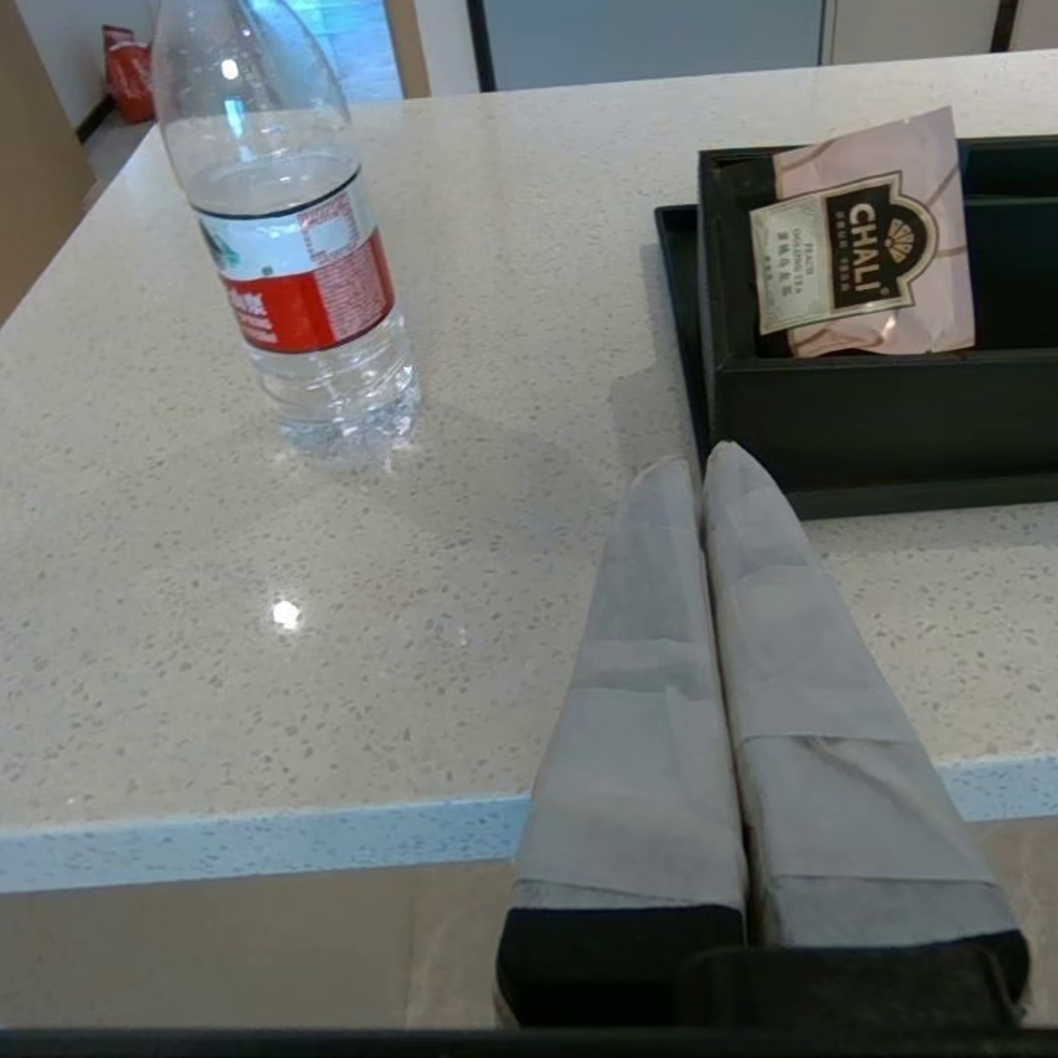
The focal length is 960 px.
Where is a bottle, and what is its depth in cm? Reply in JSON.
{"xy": [252, 108], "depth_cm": 30.6}
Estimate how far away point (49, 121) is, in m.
2.46
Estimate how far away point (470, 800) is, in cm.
30.0
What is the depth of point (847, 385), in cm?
33.8
